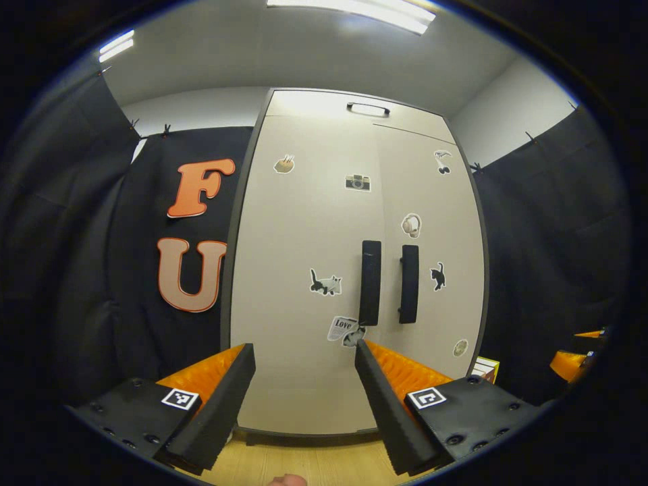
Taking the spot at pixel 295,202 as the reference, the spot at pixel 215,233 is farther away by 39.9 cm.
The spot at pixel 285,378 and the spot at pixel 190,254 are 66.3 cm apart.
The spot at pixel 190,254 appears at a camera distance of 71.7 cm.
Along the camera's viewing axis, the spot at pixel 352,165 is 38.4 cm out.
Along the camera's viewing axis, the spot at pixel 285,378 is 27.5 cm out.
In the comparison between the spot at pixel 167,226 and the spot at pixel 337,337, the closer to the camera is the spot at pixel 337,337.
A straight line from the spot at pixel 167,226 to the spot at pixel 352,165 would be 77.2 cm long.
